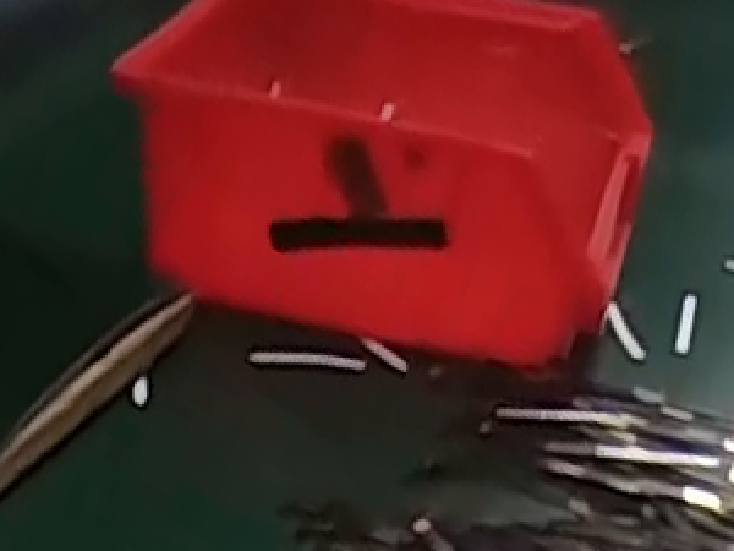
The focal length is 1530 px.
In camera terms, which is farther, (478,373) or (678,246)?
(678,246)

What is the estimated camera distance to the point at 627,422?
40.8 cm

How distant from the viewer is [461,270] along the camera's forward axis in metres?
0.415

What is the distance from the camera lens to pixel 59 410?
38.1 centimetres

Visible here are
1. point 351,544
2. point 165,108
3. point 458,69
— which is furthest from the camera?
point 458,69

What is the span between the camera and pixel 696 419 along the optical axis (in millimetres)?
417

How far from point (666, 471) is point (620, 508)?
0.82 inches

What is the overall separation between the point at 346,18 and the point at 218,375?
12.9 centimetres

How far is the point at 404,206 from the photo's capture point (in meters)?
0.415

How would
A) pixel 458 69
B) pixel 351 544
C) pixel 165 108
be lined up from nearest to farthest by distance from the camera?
pixel 351 544 < pixel 165 108 < pixel 458 69

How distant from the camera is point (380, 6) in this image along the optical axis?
0.477m

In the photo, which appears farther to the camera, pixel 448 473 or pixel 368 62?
pixel 368 62

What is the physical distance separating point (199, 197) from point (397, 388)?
0.077 m

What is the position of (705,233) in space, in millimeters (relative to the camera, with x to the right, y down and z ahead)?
(112, -14, 505)

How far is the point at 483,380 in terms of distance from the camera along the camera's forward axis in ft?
1.396

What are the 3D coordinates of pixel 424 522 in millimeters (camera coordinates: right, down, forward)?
(14, 59, 366)

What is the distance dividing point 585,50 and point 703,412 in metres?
0.124

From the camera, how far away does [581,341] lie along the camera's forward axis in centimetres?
42.3

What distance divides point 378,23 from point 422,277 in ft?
0.335

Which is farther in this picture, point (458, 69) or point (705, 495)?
point (458, 69)

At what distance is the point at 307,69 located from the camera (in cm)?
50.6

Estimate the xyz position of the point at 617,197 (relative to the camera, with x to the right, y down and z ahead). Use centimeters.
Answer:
(7.9, -2.5, 48.0)

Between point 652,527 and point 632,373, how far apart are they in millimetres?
70
